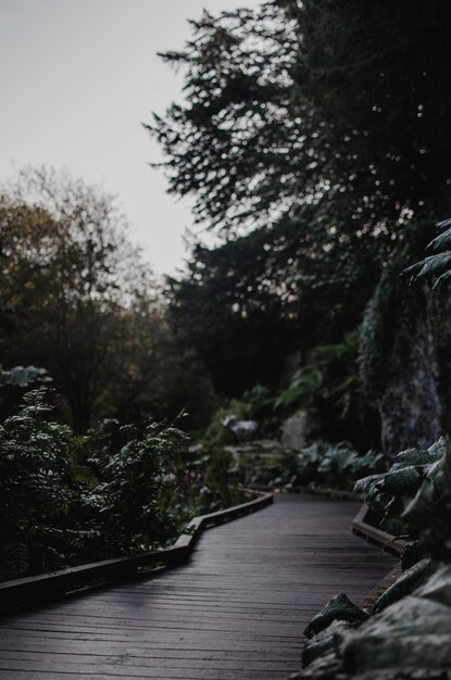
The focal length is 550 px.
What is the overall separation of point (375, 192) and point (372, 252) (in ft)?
3.53

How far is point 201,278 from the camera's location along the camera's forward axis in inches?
713

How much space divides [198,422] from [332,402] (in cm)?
1444

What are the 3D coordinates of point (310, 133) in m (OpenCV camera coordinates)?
(1.52, -3.70, 9.87)

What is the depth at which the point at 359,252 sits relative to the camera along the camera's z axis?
1014 centimetres

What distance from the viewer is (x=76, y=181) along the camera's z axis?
19781 millimetres

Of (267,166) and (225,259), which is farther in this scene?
(225,259)

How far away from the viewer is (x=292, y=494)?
11.6 meters

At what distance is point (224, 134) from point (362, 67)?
5.39m

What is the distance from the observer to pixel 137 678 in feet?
7.43

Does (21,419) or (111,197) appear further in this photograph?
(111,197)

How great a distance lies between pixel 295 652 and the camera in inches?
102

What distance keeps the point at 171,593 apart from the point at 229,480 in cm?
840

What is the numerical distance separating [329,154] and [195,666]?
7.88 meters

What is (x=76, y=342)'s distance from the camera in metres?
20.2

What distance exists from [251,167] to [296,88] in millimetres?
3633

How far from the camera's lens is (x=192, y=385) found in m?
26.3

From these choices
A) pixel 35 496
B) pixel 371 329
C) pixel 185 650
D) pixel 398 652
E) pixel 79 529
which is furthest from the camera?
pixel 371 329

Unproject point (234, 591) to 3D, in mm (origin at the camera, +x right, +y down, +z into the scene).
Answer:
(61, 1773, 3889)

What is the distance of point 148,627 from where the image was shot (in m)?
2.98

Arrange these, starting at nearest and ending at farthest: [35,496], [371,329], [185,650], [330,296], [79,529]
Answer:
[185,650] < [35,496] < [79,529] < [371,329] < [330,296]

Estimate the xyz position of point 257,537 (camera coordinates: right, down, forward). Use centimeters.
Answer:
(37, 232, 650)

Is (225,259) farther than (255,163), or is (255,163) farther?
(225,259)
